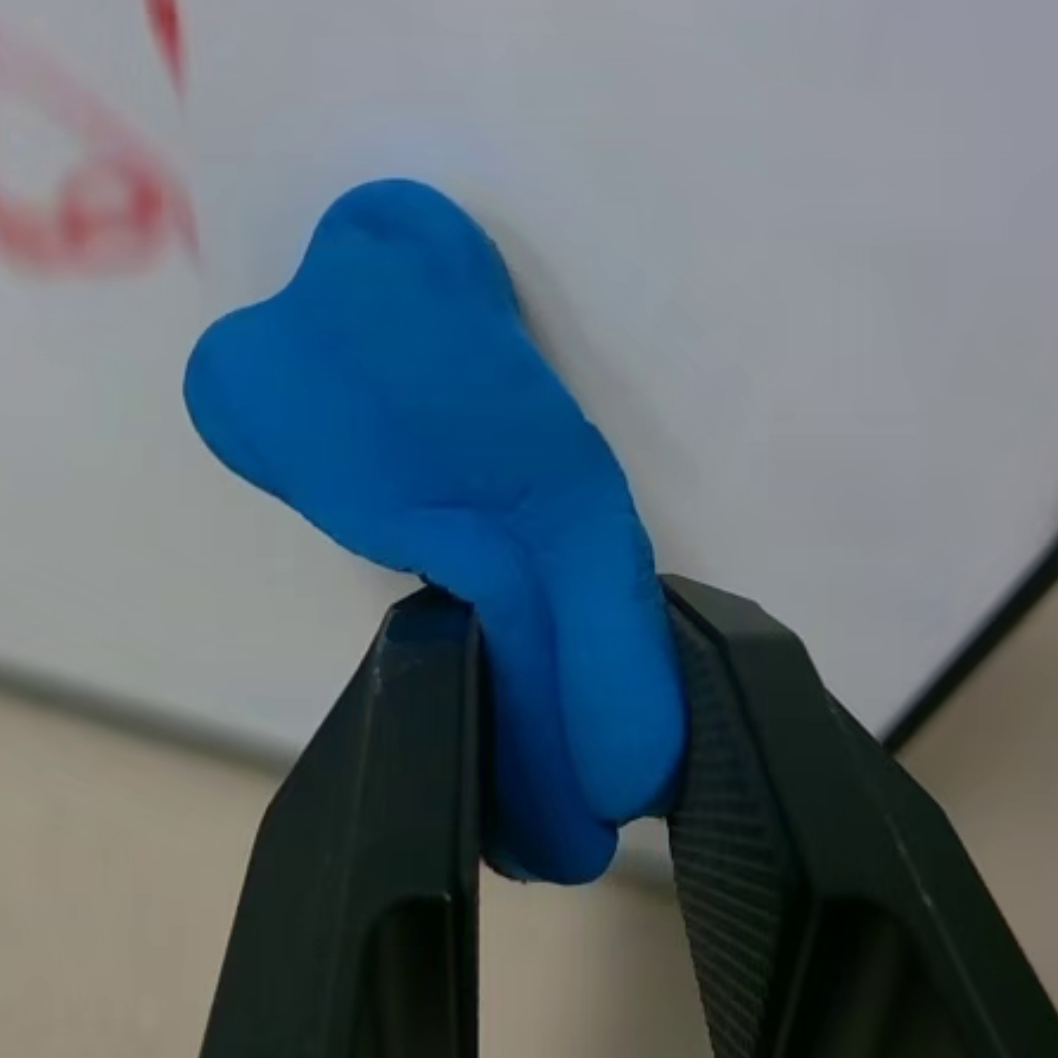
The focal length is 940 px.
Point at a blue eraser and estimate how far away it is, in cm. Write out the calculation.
Position in the image: (383, 394)
Edge pixels: (298, 269), (661, 800)
Size in pixels = √((661 − 298)² + (800 − 269)²) = 643 px
Real size ≈ 6.6 cm
Depth = focal length × real size ÷ size in pixels = 940 × 6.6 ÷ 643 = 9.6 cm
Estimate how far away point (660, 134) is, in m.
0.10
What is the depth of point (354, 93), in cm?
10.7
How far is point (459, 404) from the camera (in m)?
0.09
